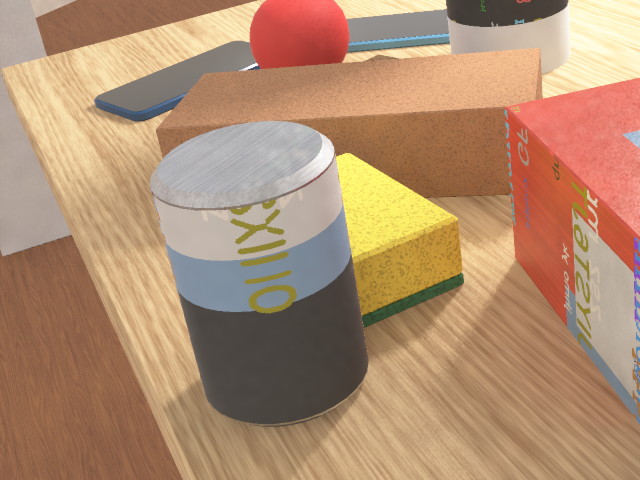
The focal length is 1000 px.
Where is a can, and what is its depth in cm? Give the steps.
Pixel: (264, 270)
Edge pixels: (235, 125), (285, 425)
Span in pixels = √((285 - 235)² + (425 - 125)²) = 304 px
True span ≈ 12.6 cm
Depth = focal length · true span / span in pixels = 1000 · 12.6 / 304 = 41.4 cm
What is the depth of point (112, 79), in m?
0.87
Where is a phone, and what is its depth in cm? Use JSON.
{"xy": [173, 82], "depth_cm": 80.8}
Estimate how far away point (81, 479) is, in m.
1.72
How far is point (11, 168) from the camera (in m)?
2.43
